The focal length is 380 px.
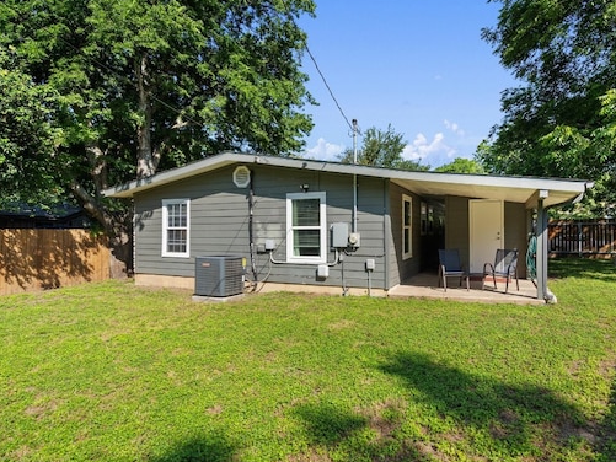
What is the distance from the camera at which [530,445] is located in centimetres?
237

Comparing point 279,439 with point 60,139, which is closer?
point 279,439

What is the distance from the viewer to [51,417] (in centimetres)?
311

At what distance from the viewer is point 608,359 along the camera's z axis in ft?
12.0

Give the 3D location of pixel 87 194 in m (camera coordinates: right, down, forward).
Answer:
(-6.01, -1.01, 11.04)

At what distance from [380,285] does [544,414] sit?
4.34m

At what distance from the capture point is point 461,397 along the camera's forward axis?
9.96ft

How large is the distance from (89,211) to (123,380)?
29.3 ft

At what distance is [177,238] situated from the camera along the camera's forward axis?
931 centimetres

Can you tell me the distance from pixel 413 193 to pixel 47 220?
57.1ft

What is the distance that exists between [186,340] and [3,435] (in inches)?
81.9

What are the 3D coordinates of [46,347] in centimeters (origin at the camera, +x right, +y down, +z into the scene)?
(-311, 139, 488)

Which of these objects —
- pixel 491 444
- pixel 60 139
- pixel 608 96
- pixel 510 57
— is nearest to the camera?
pixel 491 444

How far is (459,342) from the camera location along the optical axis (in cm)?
434

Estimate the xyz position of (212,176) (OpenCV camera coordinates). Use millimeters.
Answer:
(-2102, -1221, 8681)

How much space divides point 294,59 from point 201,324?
11001 mm

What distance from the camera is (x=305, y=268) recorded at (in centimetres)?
767

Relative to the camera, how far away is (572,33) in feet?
28.5

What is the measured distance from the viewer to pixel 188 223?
29.7 feet

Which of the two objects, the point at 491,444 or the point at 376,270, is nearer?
the point at 491,444

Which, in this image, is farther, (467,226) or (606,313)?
(467,226)

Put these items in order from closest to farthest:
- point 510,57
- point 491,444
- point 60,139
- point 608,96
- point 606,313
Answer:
point 491,444, point 606,313, point 608,96, point 60,139, point 510,57

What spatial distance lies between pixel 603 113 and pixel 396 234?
15.0ft
